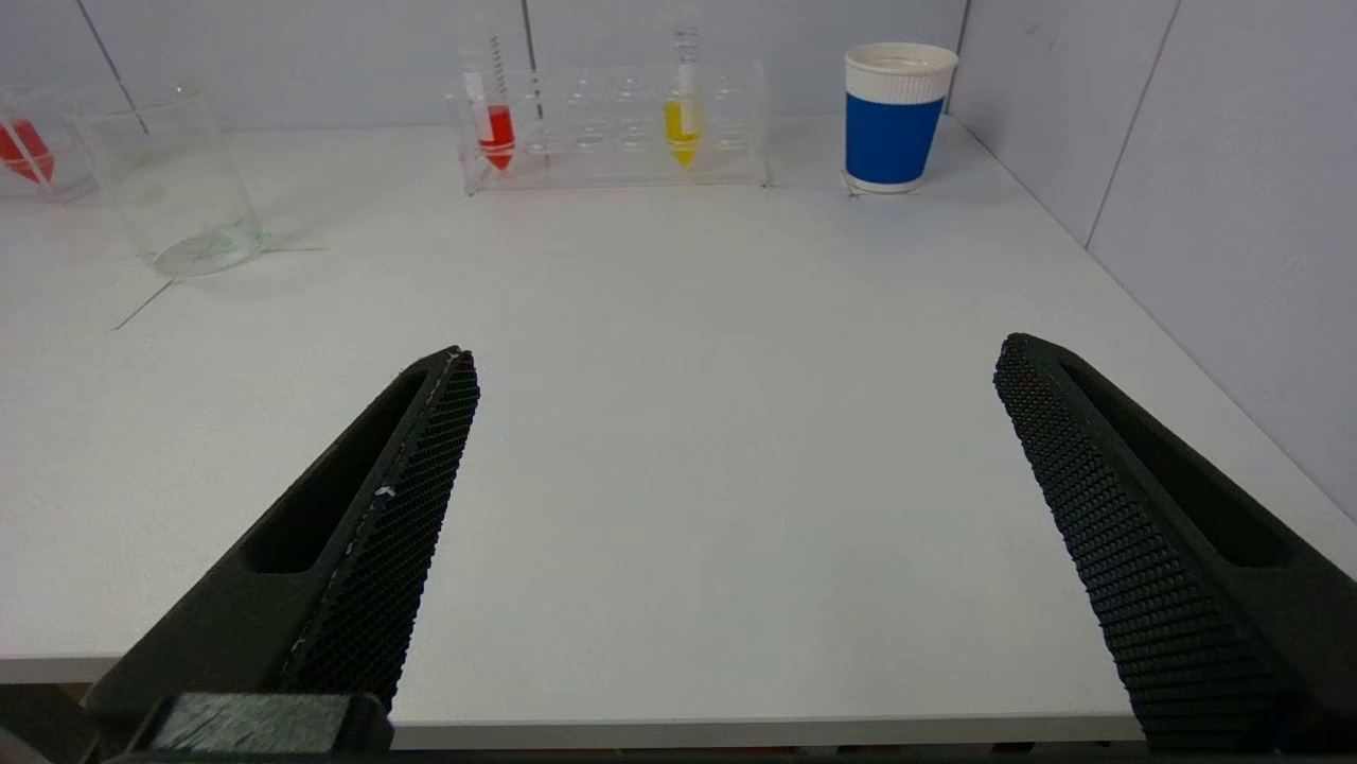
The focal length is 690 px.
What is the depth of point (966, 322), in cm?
38.2
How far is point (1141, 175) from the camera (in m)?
0.39
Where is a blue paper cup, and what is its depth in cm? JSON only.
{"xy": [897, 70], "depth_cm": 45.6}
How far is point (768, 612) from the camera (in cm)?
24.0
